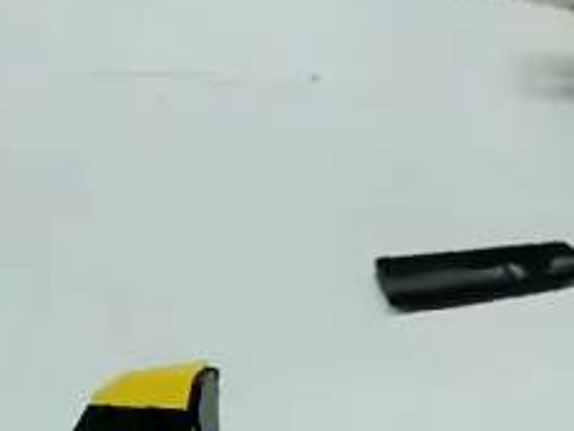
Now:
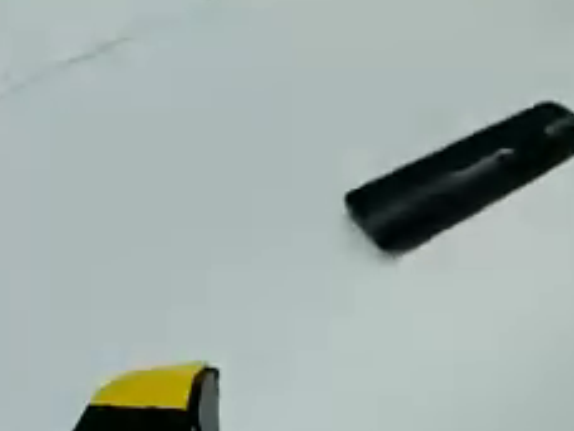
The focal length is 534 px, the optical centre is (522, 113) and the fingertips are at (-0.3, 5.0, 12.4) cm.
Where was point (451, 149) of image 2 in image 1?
[470, 253]
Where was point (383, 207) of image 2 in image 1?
[402, 279]
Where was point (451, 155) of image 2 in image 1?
[469, 257]
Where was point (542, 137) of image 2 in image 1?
[547, 266]
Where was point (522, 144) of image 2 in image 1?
[529, 266]
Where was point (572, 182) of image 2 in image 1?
[563, 306]
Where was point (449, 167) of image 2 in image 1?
[464, 265]
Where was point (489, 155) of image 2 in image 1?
[500, 266]
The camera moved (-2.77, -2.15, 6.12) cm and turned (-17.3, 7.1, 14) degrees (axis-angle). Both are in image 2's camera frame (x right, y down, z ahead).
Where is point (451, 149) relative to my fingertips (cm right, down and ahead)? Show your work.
Same point in image 1: (470, 253)
Lens distortion: too large to triangulate
Depth by eye ≈ 29.5 cm
Right of the camera = (x - centre x) × depth / focal length = (451 - 522) × 29.5 / 534 = -3.9 cm
Down from the camera = (y - centre y) × depth / focal length = (149 - 113) × 29.5 / 534 = 2.0 cm
From the fingertips = (right, down, depth) - fingertips = (-3.9, 2.0, 29.5) - (-0.3, 5.0, 12.4) = (-3.6, -3.0, 17.1) cm
Between the fingers? no
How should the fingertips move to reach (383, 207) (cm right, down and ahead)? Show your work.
Same point in image 1: (402, 279)
Lens distortion: too large to triangulate
Depth by eye ≈ 25.1 cm
Right of the camera ≈ -6.7 cm
Down from the camera ≈ 4.6 cm
From the fingertips = (right, down, depth) - fingertips = (-6.7, 4.6, 25.1) - (-0.3, 5.0, 12.4) = (-6.4, -0.4, 12.7) cm
Between the fingers? no
